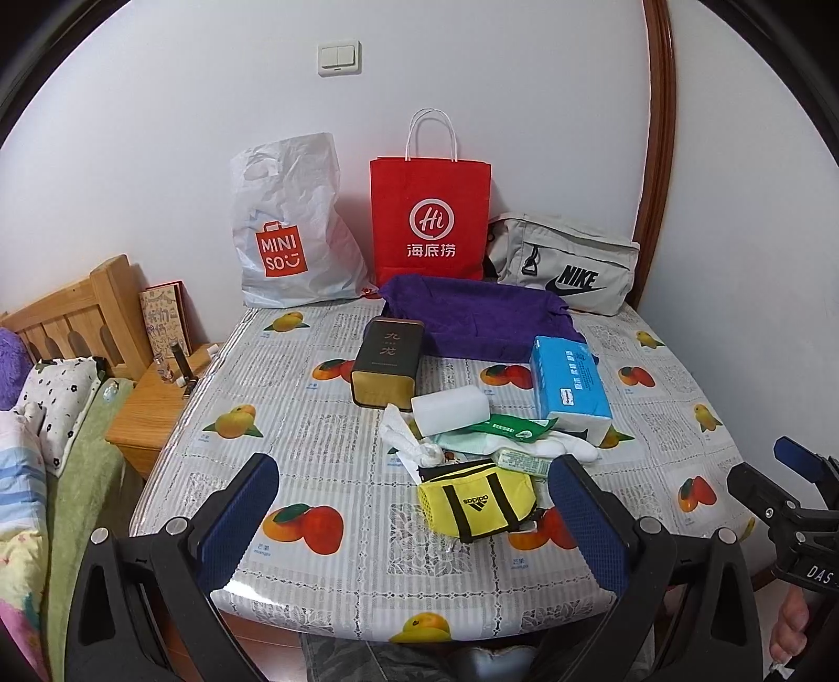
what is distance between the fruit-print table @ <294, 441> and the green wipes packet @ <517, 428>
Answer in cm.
25.9 centimeters

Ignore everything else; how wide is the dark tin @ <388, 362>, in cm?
7.8 centimeters

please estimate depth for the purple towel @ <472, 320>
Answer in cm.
56.6 centimeters

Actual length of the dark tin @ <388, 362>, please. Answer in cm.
13.0 centimeters

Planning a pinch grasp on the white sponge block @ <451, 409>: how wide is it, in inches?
1.8 inches

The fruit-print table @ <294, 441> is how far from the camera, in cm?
36.4 centimeters

